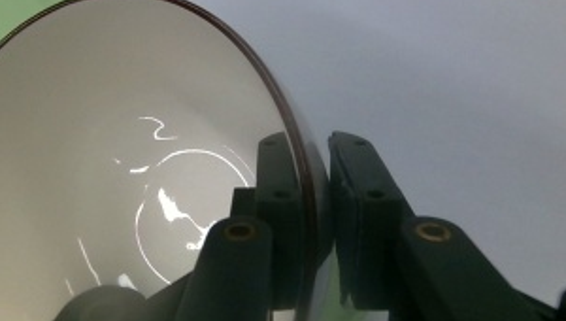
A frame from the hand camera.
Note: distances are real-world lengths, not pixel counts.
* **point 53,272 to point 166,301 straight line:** 10.0 centimeters
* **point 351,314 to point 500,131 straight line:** 10.0 centimeters
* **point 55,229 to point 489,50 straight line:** 19.8 centimeters
